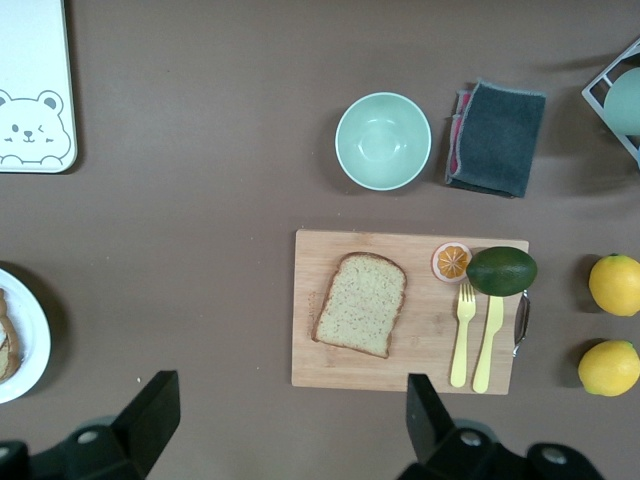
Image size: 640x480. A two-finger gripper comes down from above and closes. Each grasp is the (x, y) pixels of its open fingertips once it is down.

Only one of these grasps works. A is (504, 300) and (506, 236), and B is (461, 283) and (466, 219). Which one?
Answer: A

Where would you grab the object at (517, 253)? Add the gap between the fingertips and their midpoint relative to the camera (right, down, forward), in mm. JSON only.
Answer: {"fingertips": [[495, 239], [500, 299]], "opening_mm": 84, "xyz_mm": [236, 38, 520]}

